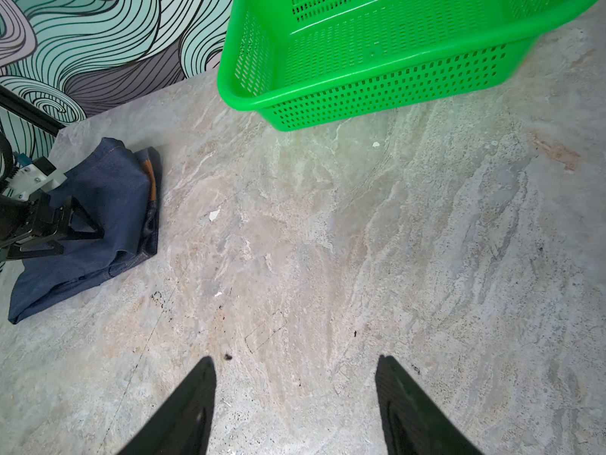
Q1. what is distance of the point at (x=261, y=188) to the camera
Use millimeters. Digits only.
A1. 366

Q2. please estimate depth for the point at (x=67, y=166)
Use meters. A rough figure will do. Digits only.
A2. 0.58

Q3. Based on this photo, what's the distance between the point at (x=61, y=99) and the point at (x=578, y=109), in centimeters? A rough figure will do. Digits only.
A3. 96

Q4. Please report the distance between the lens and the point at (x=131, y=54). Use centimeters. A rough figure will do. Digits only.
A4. 51

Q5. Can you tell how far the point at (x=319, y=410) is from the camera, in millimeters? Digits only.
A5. 253

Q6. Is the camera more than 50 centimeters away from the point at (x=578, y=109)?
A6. No

